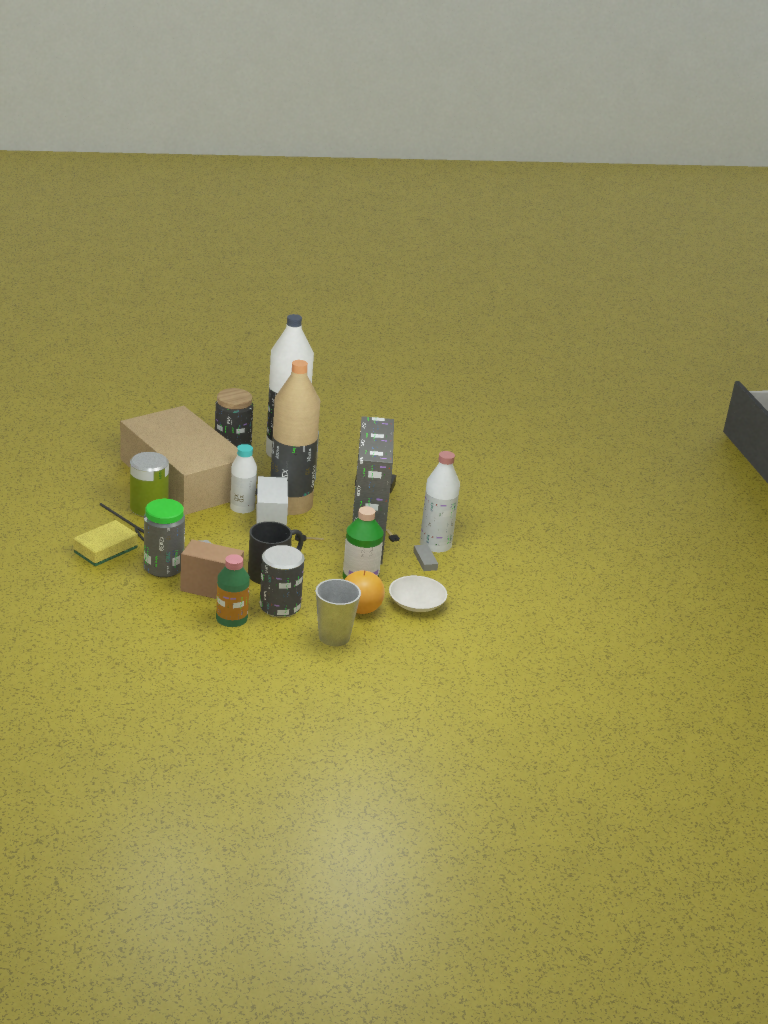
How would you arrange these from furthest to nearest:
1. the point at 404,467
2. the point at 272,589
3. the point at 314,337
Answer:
the point at 314,337 > the point at 404,467 > the point at 272,589

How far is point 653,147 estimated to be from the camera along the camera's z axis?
508.7cm

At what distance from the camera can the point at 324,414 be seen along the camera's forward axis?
3220 millimetres

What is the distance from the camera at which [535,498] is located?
297.8 cm

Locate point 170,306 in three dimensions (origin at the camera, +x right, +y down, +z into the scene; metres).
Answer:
(-0.547, -0.526, 3.660)

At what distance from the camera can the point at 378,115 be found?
481.5 centimetres

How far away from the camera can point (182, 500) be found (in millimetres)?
2783

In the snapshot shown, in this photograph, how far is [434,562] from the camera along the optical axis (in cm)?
270.5

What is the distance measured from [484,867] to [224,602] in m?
0.692

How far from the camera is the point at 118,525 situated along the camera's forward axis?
2.685 m

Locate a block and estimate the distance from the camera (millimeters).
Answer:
(203, 567), 2536 millimeters

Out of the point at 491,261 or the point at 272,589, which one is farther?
the point at 491,261

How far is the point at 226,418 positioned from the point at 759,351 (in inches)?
61.41

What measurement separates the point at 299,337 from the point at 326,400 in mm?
394

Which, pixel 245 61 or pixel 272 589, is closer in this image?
pixel 272 589

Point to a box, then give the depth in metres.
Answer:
[374, 469], 2.603 metres

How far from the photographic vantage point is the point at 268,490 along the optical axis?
9.001 feet

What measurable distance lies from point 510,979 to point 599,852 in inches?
11.36

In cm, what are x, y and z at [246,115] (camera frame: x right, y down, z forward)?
(-45.4, -131.0, 472.0)
